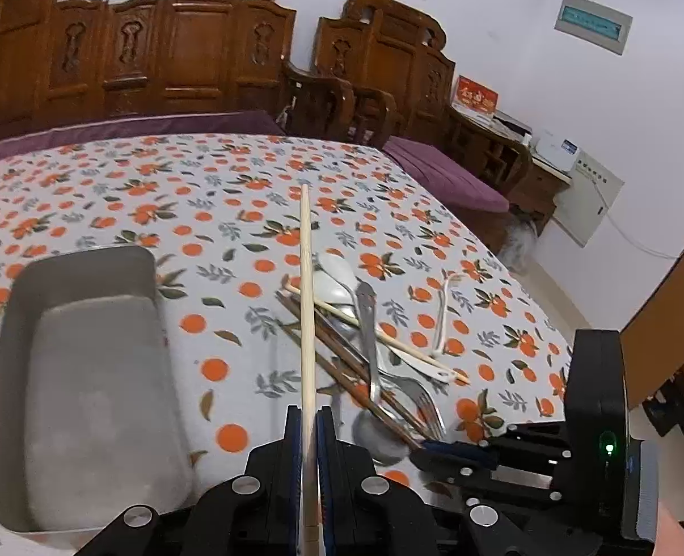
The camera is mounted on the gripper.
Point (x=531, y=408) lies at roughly 12 inches from the camera.
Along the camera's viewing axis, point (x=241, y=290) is 12 inches out.
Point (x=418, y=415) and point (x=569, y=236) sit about 69 inches from each other.
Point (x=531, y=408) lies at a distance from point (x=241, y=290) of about 12 inches.
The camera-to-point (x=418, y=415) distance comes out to 10 inches.
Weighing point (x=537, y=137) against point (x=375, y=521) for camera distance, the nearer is point (x=375, y=521).
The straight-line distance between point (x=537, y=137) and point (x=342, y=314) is 77 inches.
